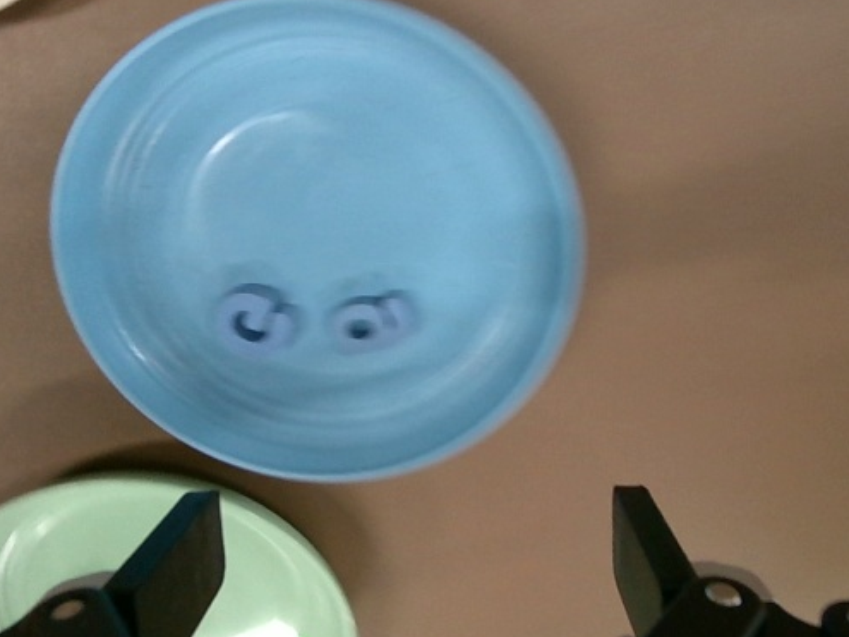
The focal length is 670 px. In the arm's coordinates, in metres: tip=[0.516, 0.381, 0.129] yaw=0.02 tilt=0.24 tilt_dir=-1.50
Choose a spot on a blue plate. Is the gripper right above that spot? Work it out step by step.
Blue plate: pixel (318, 229)
Going straight down, the gripper lands at: (428, 295)
Error right in the image ≈ -0.043 m
Error up in the image ≈ 0.031 m
Image right, in the arm's axes = (cos(yaw), sin(yaw)) = (cos(0.02), sin(0.02)) = (1.000, 0.020)
Image up, in the arm's axes = (-sin(yaw), cos(yaw)) = (-0.020, 1.000)
Move = error right · image right + error up · image up = -0.043 · (1.000, 0.020) + 0.031 · (-0.020, 1.000) = (-0.044, 0.030) m
Goal = tip + move = (0.516, 0.381) + (-0.044, 0.030) = (0.472, 0.411) m
Length of the move = √((-0.044)² + 0.030²) = 0.053 m
Lined up (within 0.02 m)? 0.053 ≥ 0.02, so no
